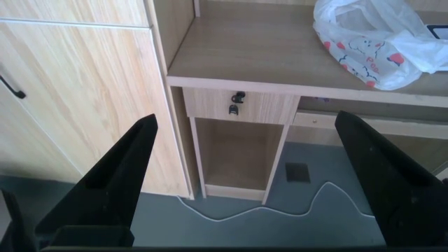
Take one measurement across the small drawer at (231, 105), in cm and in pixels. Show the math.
Physical size ≈ 29.2 cm
Edge pixels: (185, 102), (295, 110)
Apparent size = √((295 − 185)² + (110 − 102)²) = 110 px
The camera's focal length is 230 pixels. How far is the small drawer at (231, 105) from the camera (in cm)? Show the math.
Distance from the camera = focal length × physical size / apparent size = 230 × 29.2 / 110 = 61.1 cm
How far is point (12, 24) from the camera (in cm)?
48.4
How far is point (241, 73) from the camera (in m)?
0.56
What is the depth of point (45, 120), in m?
0.71
